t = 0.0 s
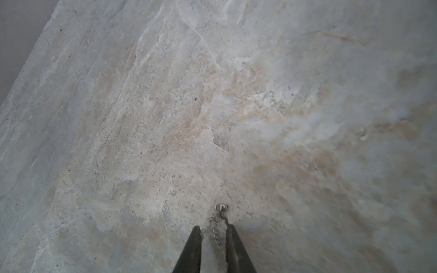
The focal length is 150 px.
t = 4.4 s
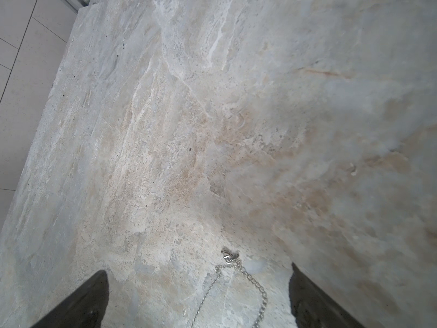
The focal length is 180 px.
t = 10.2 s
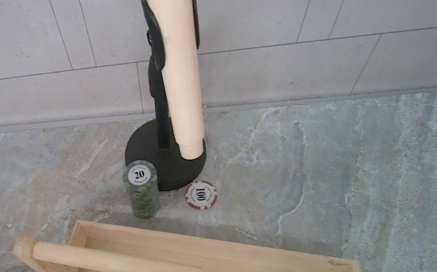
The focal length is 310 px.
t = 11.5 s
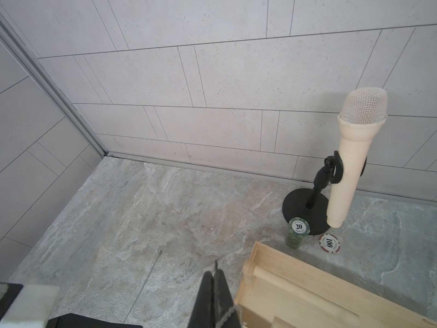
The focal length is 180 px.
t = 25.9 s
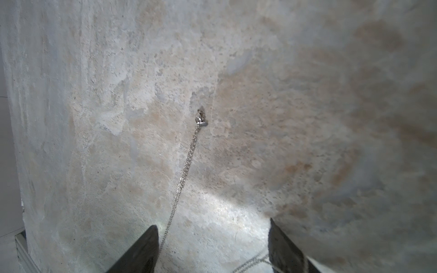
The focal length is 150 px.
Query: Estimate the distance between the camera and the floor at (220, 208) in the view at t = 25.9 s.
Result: Looks like 0.114 m.
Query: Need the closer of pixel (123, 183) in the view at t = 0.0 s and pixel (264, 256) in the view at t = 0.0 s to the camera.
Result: Pixel (264, 256) in the view at t = 0.0 s, it seems.
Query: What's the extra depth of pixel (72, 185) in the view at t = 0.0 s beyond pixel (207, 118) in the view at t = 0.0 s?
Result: 0.039 m behind.
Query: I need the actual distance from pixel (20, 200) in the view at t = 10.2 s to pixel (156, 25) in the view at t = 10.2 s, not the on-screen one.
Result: Looks like 0.308 m.
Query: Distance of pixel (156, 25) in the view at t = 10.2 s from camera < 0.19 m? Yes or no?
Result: No
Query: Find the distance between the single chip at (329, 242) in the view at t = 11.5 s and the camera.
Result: Around 0.413 m.
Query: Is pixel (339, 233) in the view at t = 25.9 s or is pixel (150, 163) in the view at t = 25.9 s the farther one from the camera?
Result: Pixel (150, 163) in the view at t = 25.9 s, by depth.
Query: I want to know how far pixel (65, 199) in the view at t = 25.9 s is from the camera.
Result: About 0.239 m from the camera.
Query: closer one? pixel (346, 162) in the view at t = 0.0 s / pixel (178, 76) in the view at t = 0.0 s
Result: Pixel (346, 162) in the view at t = 0.0 s, by the look of it.
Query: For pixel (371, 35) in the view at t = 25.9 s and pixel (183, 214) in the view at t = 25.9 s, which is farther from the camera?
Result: Pixel (183, 214) in the view at t = 25.9 s is more distant.
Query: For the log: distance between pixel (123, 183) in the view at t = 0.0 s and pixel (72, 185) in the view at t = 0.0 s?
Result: 0.071 m or so.
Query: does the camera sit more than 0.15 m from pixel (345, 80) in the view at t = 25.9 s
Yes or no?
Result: No
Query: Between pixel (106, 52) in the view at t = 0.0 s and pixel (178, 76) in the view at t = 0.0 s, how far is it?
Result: It's about 0.121 m.
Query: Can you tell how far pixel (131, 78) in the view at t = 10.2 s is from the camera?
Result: Roughly 0.471 m.
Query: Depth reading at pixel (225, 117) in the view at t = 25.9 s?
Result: About 0.101 m.
